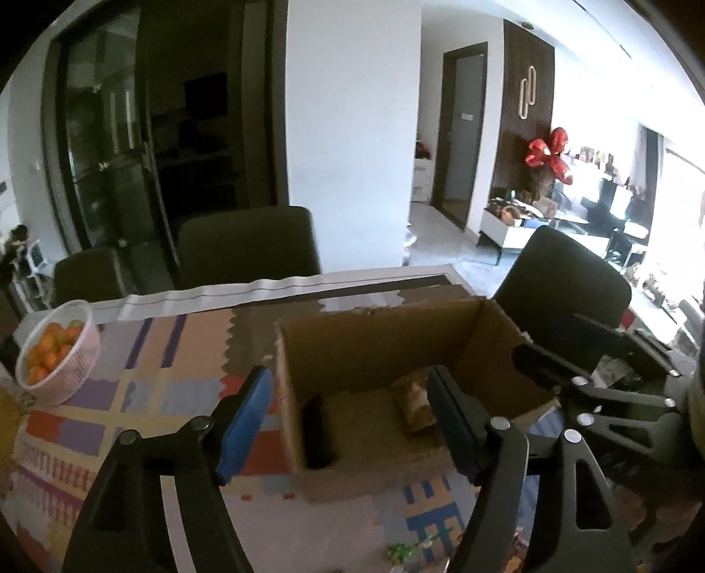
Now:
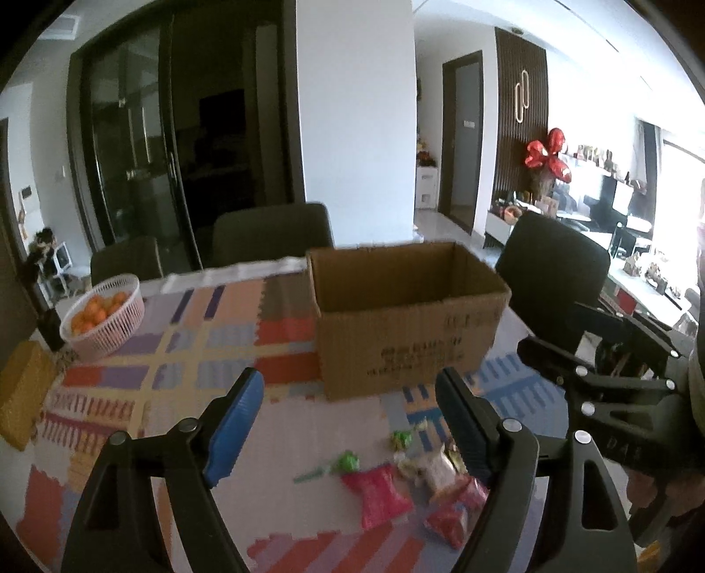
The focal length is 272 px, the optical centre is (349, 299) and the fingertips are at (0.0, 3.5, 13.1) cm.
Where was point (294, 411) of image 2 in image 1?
[270, 514]
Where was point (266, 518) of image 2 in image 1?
out of view
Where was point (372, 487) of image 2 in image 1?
out of view
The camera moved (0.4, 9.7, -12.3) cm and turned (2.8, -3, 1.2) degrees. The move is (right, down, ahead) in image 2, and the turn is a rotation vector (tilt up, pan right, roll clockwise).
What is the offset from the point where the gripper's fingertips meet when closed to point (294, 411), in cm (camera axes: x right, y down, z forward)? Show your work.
Match in image 1: (270, 514)
Lens distortion: too large to triangulate
Estimated depth ≈ 33.4 cm
Right of the camera ≈ -7.3 cm
Down from the camera ≈ 14.8 cm
From the fingertips = (right, down, depth) - fingertips = (-7.3, 14.8, 33.4) - (0.0, 3.5, 13.1) = (-7.3, 11.3, 20.3) cm
Would the fingertips close on that exact spot? no
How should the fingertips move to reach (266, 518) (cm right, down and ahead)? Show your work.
Match in image 1: out of view, so can't triangulate
Estimated depth ≈ 21.2 cm
Right of the camera ≈ -8.9 cm
Down from the camera ≈ 23.5 cm
From the fingertips = (right, down, depth) - fingertips = (-8.9, 23.5, 21.2) - (0.0, 3.5, 13.1) = (-8.9, 20.0, 8.1) cm
Would the fingertips close on that exact spot? no
